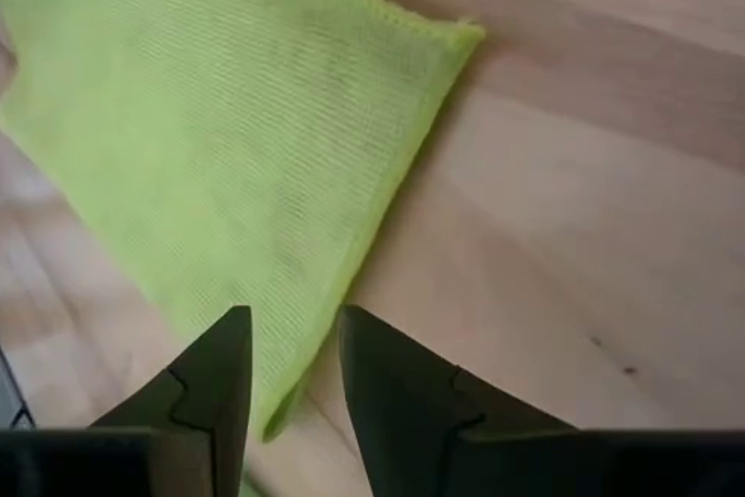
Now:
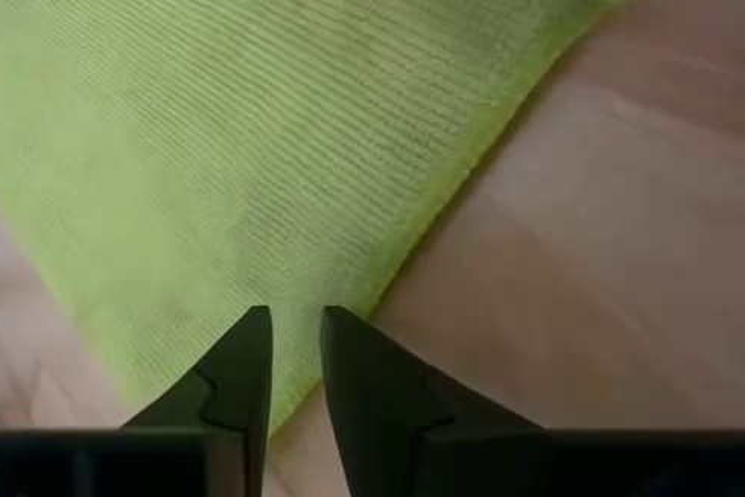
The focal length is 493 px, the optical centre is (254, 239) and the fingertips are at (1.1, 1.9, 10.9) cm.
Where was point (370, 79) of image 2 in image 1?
[347, 103]
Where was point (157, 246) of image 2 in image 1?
[215, 242]
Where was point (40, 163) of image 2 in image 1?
[124, 191]
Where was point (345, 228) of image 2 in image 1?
[341, 207]
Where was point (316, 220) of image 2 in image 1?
[321, 204]
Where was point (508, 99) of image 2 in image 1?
[431, 106]
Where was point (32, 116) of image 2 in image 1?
[116, 155]
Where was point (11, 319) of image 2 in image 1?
[106, 324]
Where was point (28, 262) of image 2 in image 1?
[119, 270]
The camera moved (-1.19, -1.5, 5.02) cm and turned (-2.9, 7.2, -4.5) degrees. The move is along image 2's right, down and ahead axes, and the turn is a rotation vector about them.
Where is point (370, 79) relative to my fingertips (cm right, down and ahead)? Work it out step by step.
Match in image 1: (347, 103)
Lens distortion: small
Without the rotation = (347, 103) rotated by (2.9, -7.2, 4.5) degrees = (296, 84)
Disparity in x = 296 - 370 = -74 px
Pixels from centre = 296 - 254 = 42 px
Depth = (focal length * move right - pixels from centre * move ahead) / disparity = (493 * (-1.19) - 42 * 5.02) / (-74) = (-586.67 - 210.84) / (-74) = -797.51 / (-74) = 10.8 cm
Right of the camera = (x - centre x) * depth / focal length = (370 - 254) * 10.8 / 493 = 2.5 cm
Down from the camera = (y - centre y) * depth / focal length = (79 - 239) * 10.8 / 493 = -3.5 cm
From the fingertips = (right, down, depth) - fingertips = (2.5, -3.5, 10.8) - (1.1, 1.9, 10.9) = (1.4, -5.4, -0.1) cm
Between the fingers? no
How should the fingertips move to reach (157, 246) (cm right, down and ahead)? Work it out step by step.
Match in image 1: (215, 242)
Lens distortion: small
Without the rotation = (215, 242) rotated by (2.9, -7.2, 4.5) degrees = (153, 211)
Disparity in y = 211 - 246 = -35 px
Pixels from centre = 211 - 239 = -28 px
Depth = (focal length * move down - pixels from centre * move ahead) / disparity = (493 * (-1.5) - (-28) * 5.02) / (-35) = (-739.5 - (-140.56)) / (-35) = -598.94 / (-35) = 17.1 cm
Right of the camera = (x - centre x) * depth / focal length = (157 - 254) * 17.1 / 493 = -3.4 cm
Down from the camera = (y - centre y) * depth / focal length = (246 - 239) * 17.1 / 493 = 0.2 cm
From the fingertips = (right, down, depth) - fingertips = (-3.4, 0.2, 17.1) - (1.1, 1.9, 10.9) = (-4.5, -1.7, 6.2) cm
Between the fingers? no
